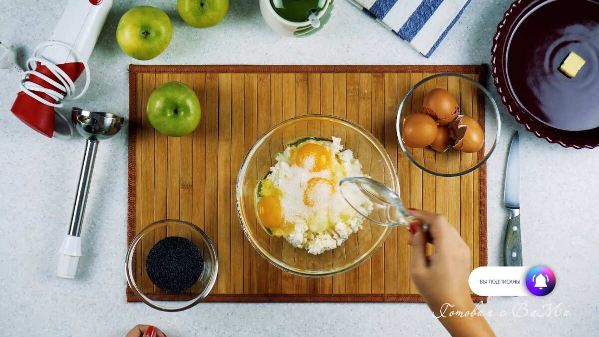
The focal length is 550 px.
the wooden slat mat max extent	0.458 meters.
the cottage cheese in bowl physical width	0.135 meters.
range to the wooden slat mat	0.707 meters.
